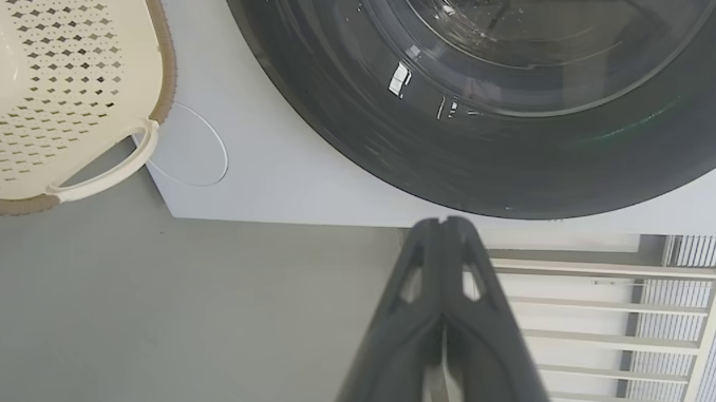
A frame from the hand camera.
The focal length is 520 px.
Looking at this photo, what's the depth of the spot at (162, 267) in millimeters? 684
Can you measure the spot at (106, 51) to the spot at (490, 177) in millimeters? 351
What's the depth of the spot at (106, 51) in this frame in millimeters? 479
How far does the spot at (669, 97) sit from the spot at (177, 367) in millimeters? 648
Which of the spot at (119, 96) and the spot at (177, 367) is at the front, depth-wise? spot at (119, 96)
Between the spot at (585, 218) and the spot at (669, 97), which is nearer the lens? spot at (669, 97)
